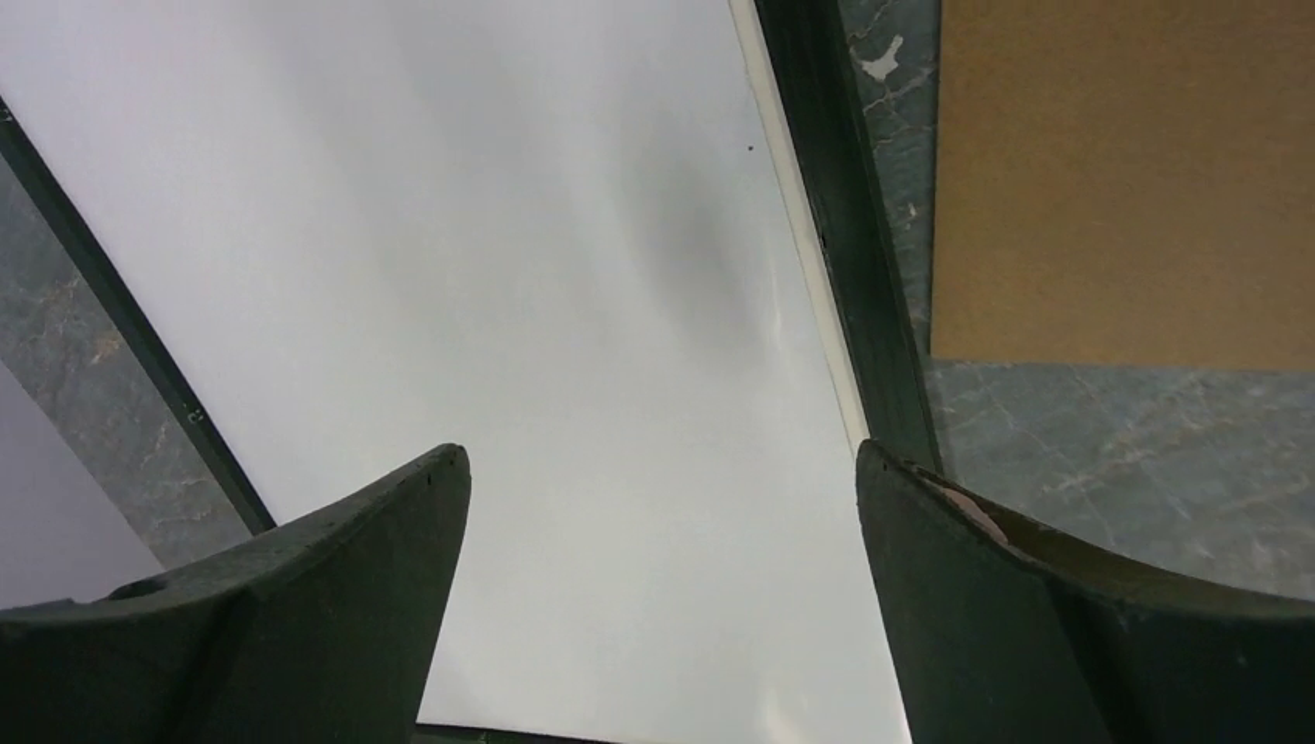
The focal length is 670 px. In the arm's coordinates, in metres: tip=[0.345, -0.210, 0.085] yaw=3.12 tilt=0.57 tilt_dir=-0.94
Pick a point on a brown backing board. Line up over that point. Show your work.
Brown backing board: pixel (1125, 151)
Spot straight below the gripper: (746, 340)
Offset right in the picture ≈ 0.089 m
Offset up in the picture ≈ 0.061 m
Picture right, in the arm's axes = (cos(yaw), sin(yaw)) = (cos(3.12), sin(3.12)) = (-1.000, 0.022)
Picture up, in the arm's axes = (-sin(yaw), cos(yaw)) = (-0.022, -1.000)
Move = offset right × picture right + offset up × picture up = 0.089 × (-1.000, 0.022) + 0.061 × (-0.022, -1.000) = (-0.090, -0.059) m
Target = tip + move = (0.345, -0.210) + (-0.090, -0.059) = (0.255, -0.269) m
Distance to move = √((-0.090)² + (-0.059)²) = 0.108 m
Lined up before the move (within 0.02 m)? 0.108 ≥ 0.02, so no
